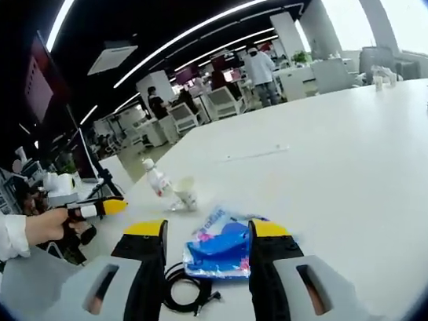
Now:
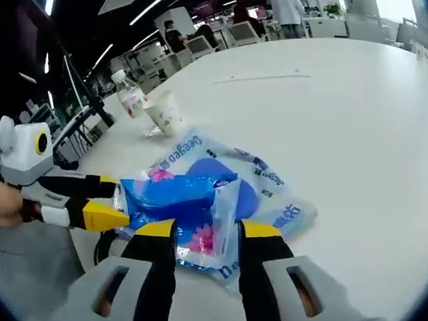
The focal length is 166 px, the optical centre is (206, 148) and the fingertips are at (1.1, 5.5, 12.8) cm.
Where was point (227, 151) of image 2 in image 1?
[244, 217]
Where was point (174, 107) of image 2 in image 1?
[196, 189]
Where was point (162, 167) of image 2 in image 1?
[202, 232]
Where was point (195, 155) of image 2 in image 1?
[223, 222]
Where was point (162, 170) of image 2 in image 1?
[204, 234]
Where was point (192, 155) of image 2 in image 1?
[220, 222]
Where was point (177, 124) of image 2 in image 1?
[200, 201]
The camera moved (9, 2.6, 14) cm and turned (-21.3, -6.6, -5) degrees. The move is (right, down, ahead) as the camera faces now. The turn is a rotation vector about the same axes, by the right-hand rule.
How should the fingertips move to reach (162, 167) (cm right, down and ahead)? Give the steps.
In image 1: (202, 232)
Lens distortion: small
Corrected for the turn = (202, 232) rotated by (21.3, 6.6, 5) degrees = (217, 164)
Parallax in x = 217 - 162 = 55 px
Pixels from centre = 217 - 206 = 11 px
Depth = (focal length * move right - pixels from centre * move ahead) / parallax = (166 * 9 - 11 * 14) / 55 = (1494 - 154) / 55 = 1340 / 55 = 24.4 cm
Right of the camera: about -6.7 cm
Down from the camera: about 3.0 cm
Offset = (right, down, depth) - fingertips = (-6.7, 3.0, 24.4) - (1.1, 5.5, 12.8) = (-7.8, -2.5, 11.6) cm
Between the fingers? no
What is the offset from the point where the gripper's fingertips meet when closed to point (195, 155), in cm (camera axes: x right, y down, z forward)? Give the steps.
In image 1: (223, 222)
Lens distortion: small
Corrected for the turn = (223, 222) rotated by (21.3, 6.6, 5) degrees = (237, 158)
Parallax in x = 237 - 195 = 42 px
Pixels from centre = 237 - 206 = 31 px
Depth = (focal length * move right - pixels from centre * move ahead) / parallax = (166 * 9 - 31 * 14) / 42 = (1494 - 434) / 42 = 1060 / 42 = 25.2 cm
Right of the camera: about -1.6 cm
Down from the camera: about 1.2 cm
Offset = (right, down, depth) - fingertips = (-1.6, 1.2, 25.2) - (1.1, 5.5, 12.8) = (-2.7, -4.3, 12.4) cm
Between the fingers? no
